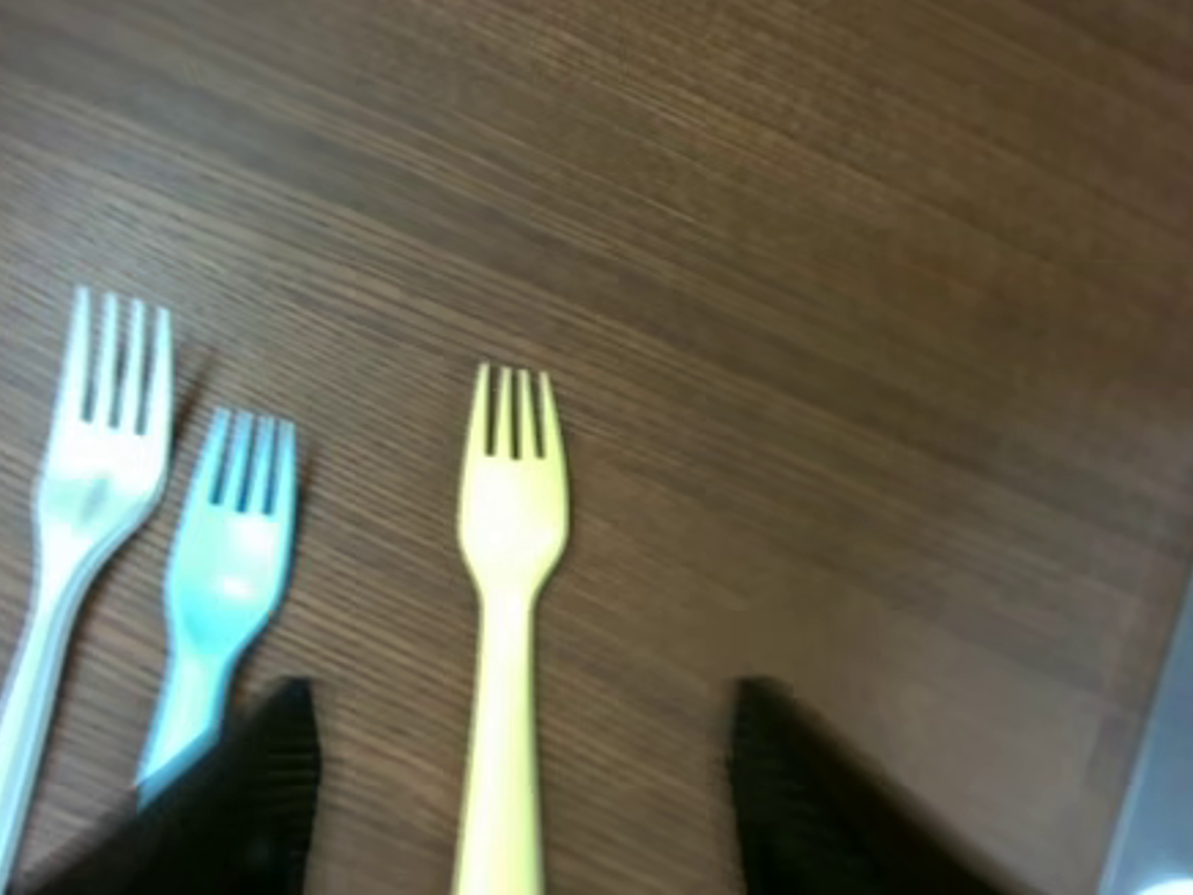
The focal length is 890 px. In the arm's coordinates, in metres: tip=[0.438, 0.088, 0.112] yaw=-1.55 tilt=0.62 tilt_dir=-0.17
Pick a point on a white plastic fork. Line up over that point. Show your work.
White plastic fork: at (102, 474)
Where the gripper would land: (459, 617)
Offset right in the image: about -0.085 m
Offset up in the image: about 0.033 m
Image right, in the arm's axes = (cos(yaw), sin(yaw)) = (cos(-1.55), sin(-1.55)) = (0.021, -1.000)
Image up, in the arm's axes = (-sin(yaw), cos(yaw)) = (1.000, 0.021)
Move = offset right * image right + offset up * image up = -0.085 * (0.021, -1.000) + 0.033 * (1.000, 0.021) = (0.031, 0.086) m
New position = tip + move = (0.438, 0.088) + (0.031, 0.086) = (0.469, 0.174) m
Distance to move = sqrt(0.031^2 + 0.086^2) = 0.091 m
Lined up to begin with (within 0.02 m)? 0.091 >= 0.02, so no
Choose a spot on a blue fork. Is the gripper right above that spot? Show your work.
Blue fork: at (236, 524)
Where the gripper would land: (459, 617)
Offset right in the image: about -0.054 m
Offset up in the image: about 0.022 m
Image right, in the arm's axes = (cos(yaw), sin(yaw)) = (cos(-1.55), sin(-1.55)) = (0.021, -1.000)
Image up, in the arm's axes = (-sin(yaw), cos(yaw)) = (1.000, 0.021)
Move = offset right * image right + offset up * image up = -0.054 * (0.021, -1.000) + 0.022 * (1.000, 0.021) = (0.021, 0.054) m
New position = tip + move = (0.438, 0.088) + (0.021, 0.054) = (0.459, 0.142) m
Distance to move = sqrt(0.021^2 + 0.054^2) = 0.058 m
Lined up (within 0.02 m)? 0.058 >= 0.02, so no
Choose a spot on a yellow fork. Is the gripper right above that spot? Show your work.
Yellow fork: at (515, 466)
Where the gripper would land: (459, 617)
Offset right in the image: about 0.013 m
Offset up in the image: about 0.037 m
Image right, in the arm's axes = (cos(yaw), sin(yaw)) = (cos(-1.55), sin(-1.55)) = (0.021, -1.000)
Image up, in the arm's axes = (-sin(yaw), cos(yaw)) = (1.000, 0.021)
Move = offset right * image right + offset up * image up = 0.013 * (0.021, -1.000) + 0.037 * (1.000, 0.021) = (0.037, -0.012) m
New position = tip + move = (0.438, 0.088) + (0.037, -0.012) = (0.475, 0.076) m
Distance to move = sqrt(0.037^2 + (-0.012)^2) = 0.039 m
Lined up (within 0.02 m)? 0.039 >= 0.02, so no
